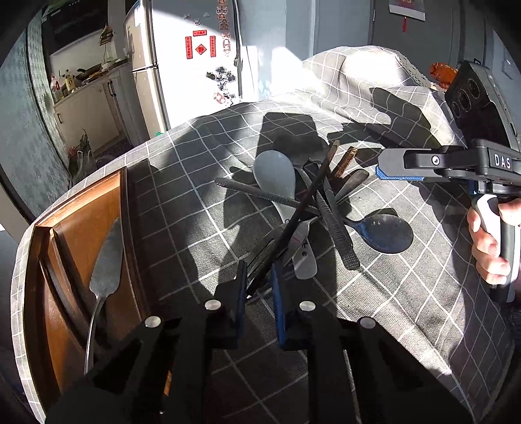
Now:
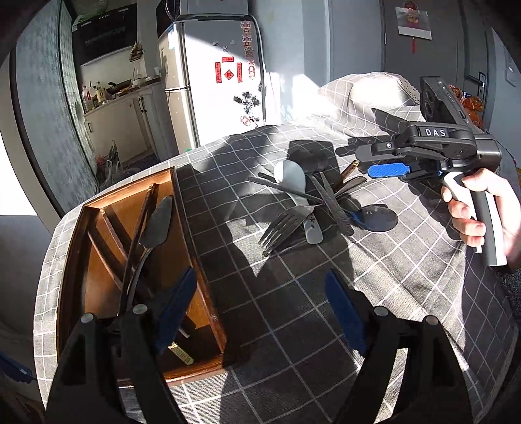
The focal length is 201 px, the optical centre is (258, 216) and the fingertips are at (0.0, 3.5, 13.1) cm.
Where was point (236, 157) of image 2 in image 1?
[203, 145]
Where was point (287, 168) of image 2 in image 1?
[272, 164]
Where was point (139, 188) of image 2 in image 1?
[88, 198]
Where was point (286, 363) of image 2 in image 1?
out of view
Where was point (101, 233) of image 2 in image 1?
[52, 262]
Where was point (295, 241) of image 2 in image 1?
[283, 276]
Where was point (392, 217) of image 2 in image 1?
[406, 232]
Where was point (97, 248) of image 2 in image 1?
[49, 284]
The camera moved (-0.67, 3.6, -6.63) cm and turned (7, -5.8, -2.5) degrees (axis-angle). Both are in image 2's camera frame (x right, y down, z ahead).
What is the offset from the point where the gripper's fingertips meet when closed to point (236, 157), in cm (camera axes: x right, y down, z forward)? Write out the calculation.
Same point in image 1: (203, 145)
Lens distortion: too large to triangulate
Depth ≈ 34.2 cm
Right of the camera ≈ -3.9 cm
Down from the camera ≈ -10.4 cm
Offset = (right, down, depth) - fingertips = (-3.9, -10.4, 34.2) - (0.0, 3.5, 13.1) = (-3.9, -13.9, 21.1) cm
Between the fingers? no
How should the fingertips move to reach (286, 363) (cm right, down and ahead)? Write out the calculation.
Same point in image 1: out of view, so can't triangulate
Depth ≈ 11.5 cm
Right of the camera ≈ 2.0 cm
Down from the camera ≈ 10.7 cm
Offset = (right, down, depth) - fingertips = (2.0, 10.7, 11.5) - (0.0, 3.5, 13.1) = (2.0, 7.2, -1.6) cm
Between the fingers? no
